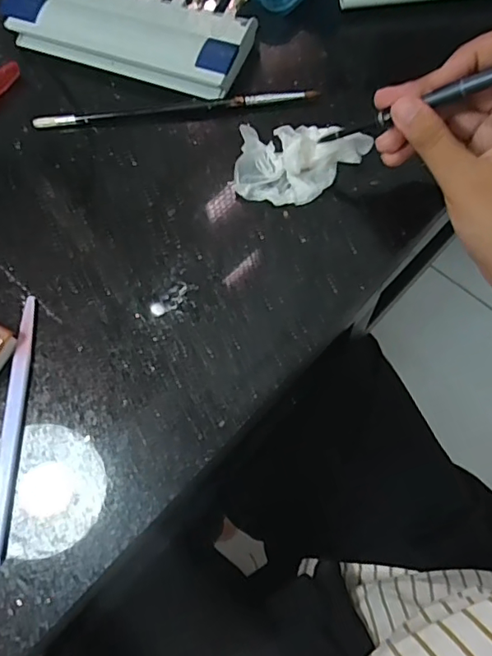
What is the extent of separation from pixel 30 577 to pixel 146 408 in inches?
3.78

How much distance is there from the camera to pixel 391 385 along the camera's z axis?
474 millimetres

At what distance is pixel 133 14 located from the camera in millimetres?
352

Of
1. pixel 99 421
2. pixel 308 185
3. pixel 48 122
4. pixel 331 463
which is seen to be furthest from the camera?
pixel 331 463

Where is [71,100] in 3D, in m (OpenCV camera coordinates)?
(-0.118, -0.154, 0.354)

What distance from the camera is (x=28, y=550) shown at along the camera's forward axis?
256 mm

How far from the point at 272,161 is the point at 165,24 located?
12.4 cm

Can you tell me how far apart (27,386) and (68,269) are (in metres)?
0.073

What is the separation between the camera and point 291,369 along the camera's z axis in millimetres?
281

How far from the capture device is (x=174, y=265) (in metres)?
0.306

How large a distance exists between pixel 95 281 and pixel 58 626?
178 millimetres

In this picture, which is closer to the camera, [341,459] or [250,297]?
[250,297]

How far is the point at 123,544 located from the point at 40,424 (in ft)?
0.251

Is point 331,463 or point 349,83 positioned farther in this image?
point 331,463

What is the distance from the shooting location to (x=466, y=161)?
0.253 m

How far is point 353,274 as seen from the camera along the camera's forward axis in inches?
11.66

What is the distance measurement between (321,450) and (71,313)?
0.244 meters

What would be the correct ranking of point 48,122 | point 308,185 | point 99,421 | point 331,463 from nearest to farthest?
point 99,421 → point 308,185 → point 48,122 → point 331,463

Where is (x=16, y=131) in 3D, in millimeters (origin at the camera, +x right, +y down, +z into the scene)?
(-151, -130, 346)

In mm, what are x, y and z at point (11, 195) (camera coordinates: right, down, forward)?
(-148, -84, 331)

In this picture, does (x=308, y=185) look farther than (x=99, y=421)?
Yes

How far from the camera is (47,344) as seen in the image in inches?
11.57

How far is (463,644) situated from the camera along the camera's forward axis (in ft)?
0.711
